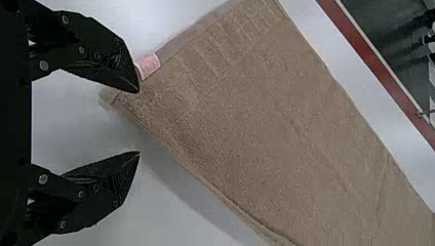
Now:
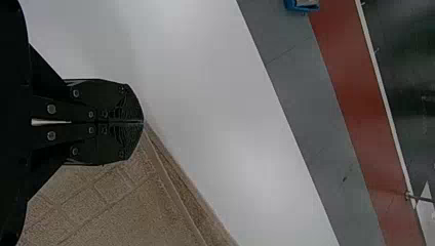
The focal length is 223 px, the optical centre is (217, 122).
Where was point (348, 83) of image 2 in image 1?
hidden
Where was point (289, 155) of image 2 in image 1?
[341, 42]
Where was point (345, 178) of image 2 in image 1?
hidden
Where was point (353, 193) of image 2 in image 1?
hidden
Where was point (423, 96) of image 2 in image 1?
[395, 23]
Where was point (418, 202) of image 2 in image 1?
[430, 115]
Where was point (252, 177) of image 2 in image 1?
[326, 59]
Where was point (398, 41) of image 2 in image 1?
out of view
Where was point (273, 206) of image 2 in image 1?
[348, 80]
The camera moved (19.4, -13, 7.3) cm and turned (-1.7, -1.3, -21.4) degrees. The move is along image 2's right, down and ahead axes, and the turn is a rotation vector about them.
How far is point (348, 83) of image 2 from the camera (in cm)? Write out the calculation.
In image 1: hidden, so can't triangulate
Depth: about 206.3 cm
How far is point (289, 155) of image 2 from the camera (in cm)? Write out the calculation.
In image 1: (341, 42)
Lens distortion: small
Corrected for the turn = (341, 42) rotated by (1.7, 1.3, 21.4) degrees = (371, 87)
Parallax in x = 371 - 289 = 82 px
Pixels from centre = 371 - 217 = 154 px
Depth = (focal length * move right - pixels from centre * move ahead) / parallax = (223 * 19.4 - 154 * 7.3) / 82 = (4326.2 - 1124.2) / 82 = 3202 / 82 = 39.0 cm
